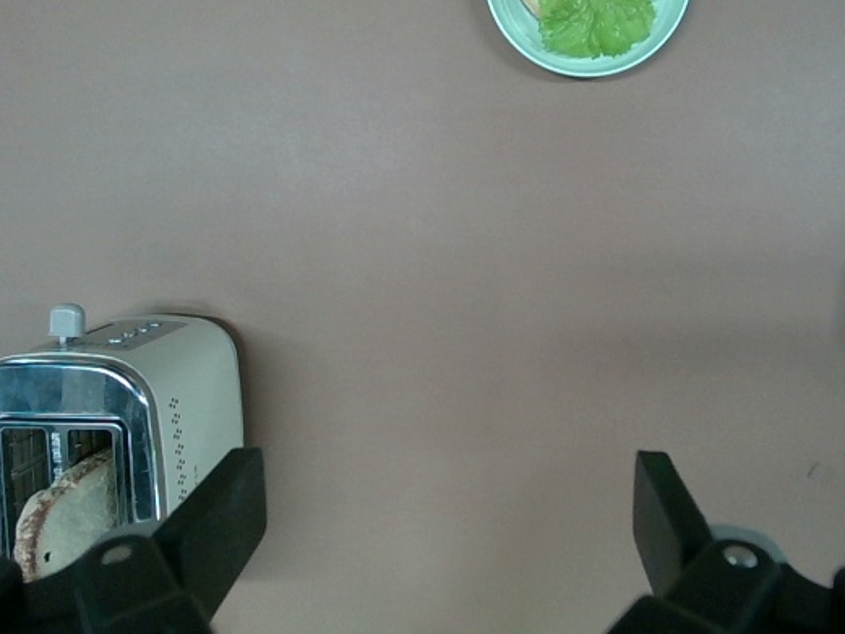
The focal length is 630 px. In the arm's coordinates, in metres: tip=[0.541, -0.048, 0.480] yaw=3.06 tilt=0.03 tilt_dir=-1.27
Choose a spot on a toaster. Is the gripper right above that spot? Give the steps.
Toaster: pixel (111, 409)
Going straight down, the gripper lands at: (484, 284)
Gap right in the image ~ -0.286 m
Gap up in the image ~ -0.074 m
Image right, in the arm's axes = (cos(yaw), sin(yaw)) = (cos(3.06), sin(3.06)) = (-0.997, 0.082)
Image up, in the arm's axes = (-sin(yaw), cos(yaw)) = (-0.082, -0.997)
Move = gap right * image right + gap up * image up = -0.286 * (-0.997, 0.082) + (-0.074) * (-0.082, -0.997) = (0.291, 0.050) m
New position = tip + move = (0.541, -0.048) + (0.291, 0.050) = (0.832, 0.002) m
Length of the move = sqrt(0.291**2 + 0.050**2) = 0.295 m
Lined up (within 0.02 m)? 0.295 >= 0.02, so no
